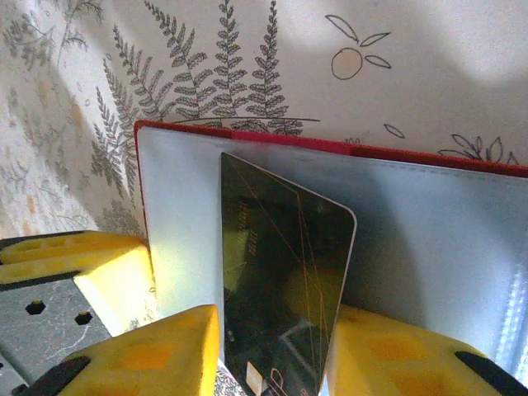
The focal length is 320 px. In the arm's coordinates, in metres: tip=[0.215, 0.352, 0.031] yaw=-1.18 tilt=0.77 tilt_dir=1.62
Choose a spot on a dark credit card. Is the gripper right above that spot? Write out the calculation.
Dark credit card: at (280, 281)
Spot straight below the gripper: (274, 318)
Gap right in the picture ≈ 0.003 m
Gap up in the picture ≈ 0.013 m
Picture right, in the arm's axes = (cos(yaw), sin(yaw)) = (cos(-1.18), sin(-1.18)) = (0.381, -0.925)
Picture up, in the arm's axes = (-sin(yaw), cos(yaw)) = (0.925, 0.381)
Move = gap right · picture right + gap up · picture up = 0.003 · (0.381, -0.925) + 0.013 · (0.925, 0.381) = (0.013, 0.002) m
New position = tip + move = (0.215, 0.352) + (0.013, 0.002) = (0.228, 0.354) m
Distance to move = √(0.013² + 0.002²) = 0.013 m
Lined up (within 0.02 m)? 0.013 < 0.02, so yes
